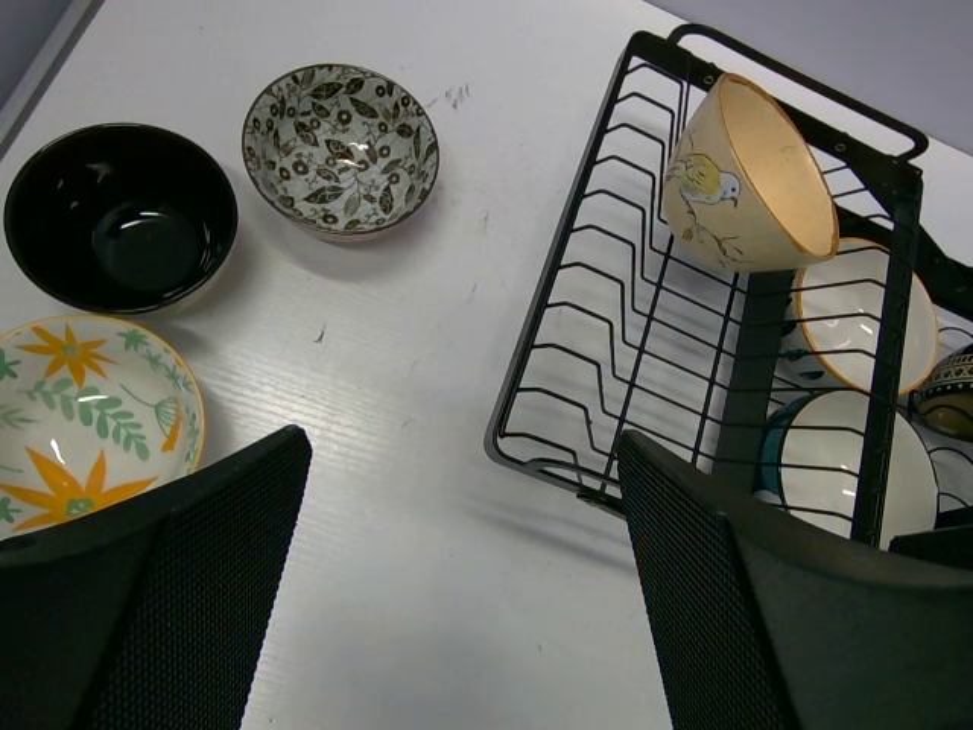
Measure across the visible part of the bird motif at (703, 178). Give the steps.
Physical size ≈ 2.4 cm
Endpoints: (702, 203), (704, 154)
Apparent size = √((704 − 702)² + (203 − 154)²) = 49 px
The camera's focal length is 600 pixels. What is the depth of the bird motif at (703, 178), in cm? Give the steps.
Distance = focal length × physical size / apparent size = 600 × 2.4 / 49 = 29.4 cm
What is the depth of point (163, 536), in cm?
8.4
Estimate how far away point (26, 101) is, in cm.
39.0
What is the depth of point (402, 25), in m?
0.458
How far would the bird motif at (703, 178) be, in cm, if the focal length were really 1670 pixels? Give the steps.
Distance = focal length × physical size / apparent size = 1670 × 2.4 / 49 = 81.8 cm
